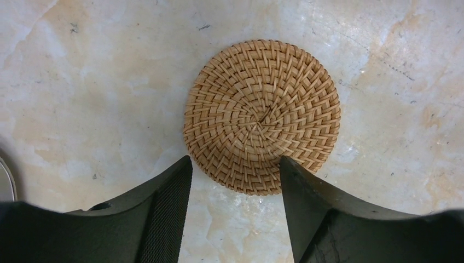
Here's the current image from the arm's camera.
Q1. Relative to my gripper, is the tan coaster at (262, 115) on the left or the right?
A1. right

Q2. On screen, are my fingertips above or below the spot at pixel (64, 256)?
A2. above

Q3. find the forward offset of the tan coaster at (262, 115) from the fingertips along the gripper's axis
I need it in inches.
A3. approx. 0.8 inches

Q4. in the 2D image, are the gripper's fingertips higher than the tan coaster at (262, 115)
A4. no

